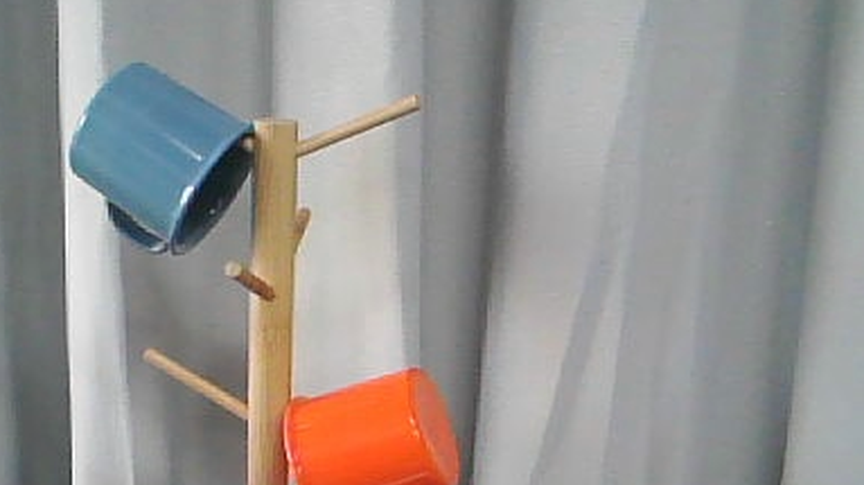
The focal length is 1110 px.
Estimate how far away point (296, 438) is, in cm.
55.1
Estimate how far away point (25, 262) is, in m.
0.75
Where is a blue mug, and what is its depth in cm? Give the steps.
Location: (170, 163)
Endpoints: (83, 119), (229, 204)
Size in pixels = √((229 - 83)² + (204 - 119)²) = 169 px
True size ≈ 8.2 cm
Depth = focal length × true size / size in pixels = 1110 × 8.2 / 169 = 53.9 cm
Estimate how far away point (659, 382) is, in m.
0.66
